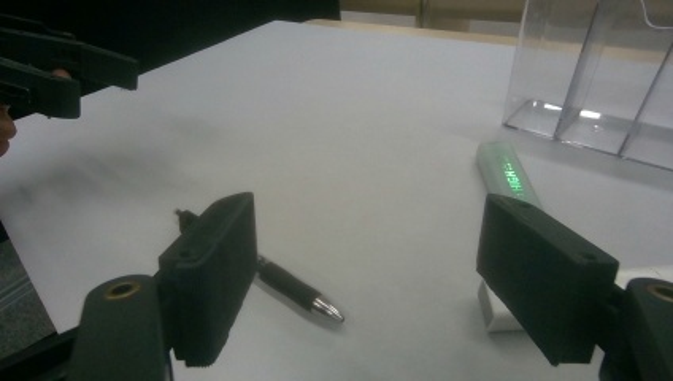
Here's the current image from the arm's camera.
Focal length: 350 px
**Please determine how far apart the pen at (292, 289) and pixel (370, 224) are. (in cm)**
around 6.8 centimeters

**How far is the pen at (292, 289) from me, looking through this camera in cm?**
around 18.3 centimeters

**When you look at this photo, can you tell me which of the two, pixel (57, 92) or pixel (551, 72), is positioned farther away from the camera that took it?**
pixel (551, 72)

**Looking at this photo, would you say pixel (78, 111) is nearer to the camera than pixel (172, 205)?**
yes

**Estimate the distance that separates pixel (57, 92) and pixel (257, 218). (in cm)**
around 13.7 centimeters

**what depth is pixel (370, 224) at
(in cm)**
around 22.3 centimeters

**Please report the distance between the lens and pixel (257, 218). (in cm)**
around 24.2 centimeters

